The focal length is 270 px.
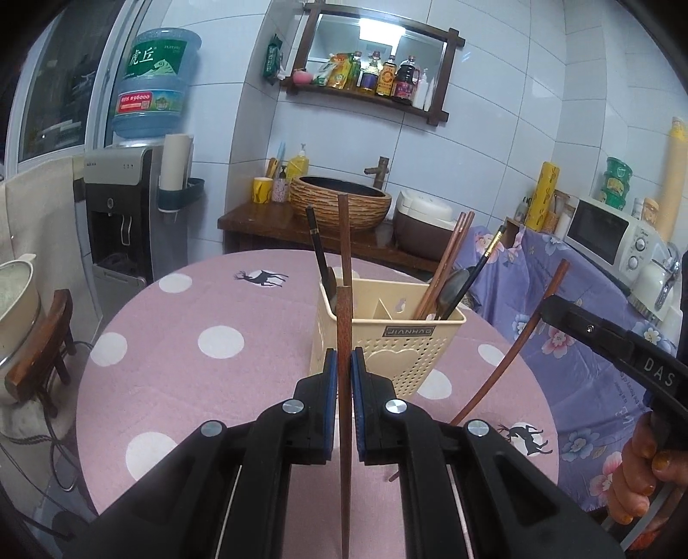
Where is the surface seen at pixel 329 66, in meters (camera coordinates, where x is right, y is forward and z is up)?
(-0.067, 0.835, 0.956)

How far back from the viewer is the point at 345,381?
0.12m

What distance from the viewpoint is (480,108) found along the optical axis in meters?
0.95

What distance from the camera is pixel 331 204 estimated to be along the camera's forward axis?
81.3cm

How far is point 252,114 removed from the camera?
0.80 meters

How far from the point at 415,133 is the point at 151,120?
108.5 centimetres

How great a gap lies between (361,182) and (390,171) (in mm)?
150

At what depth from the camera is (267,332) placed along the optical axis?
0.40 metres

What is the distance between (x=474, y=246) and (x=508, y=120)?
2.703 feet

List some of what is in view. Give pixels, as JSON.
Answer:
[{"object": "gold band", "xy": [488, 253]}, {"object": "dark reddish wooden chopstick", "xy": [344, 258]}]

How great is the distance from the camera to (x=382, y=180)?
1.09 m

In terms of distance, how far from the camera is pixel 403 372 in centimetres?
27.0

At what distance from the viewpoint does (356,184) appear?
3.611 feet

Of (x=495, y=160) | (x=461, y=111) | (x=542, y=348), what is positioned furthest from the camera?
(x=495, y=160)

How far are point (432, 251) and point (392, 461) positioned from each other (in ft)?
2.73

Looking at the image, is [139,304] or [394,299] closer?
[394,299]

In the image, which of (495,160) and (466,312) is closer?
(466,312)

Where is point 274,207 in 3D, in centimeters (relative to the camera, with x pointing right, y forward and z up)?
(-28.8, 102.1, 33.4)
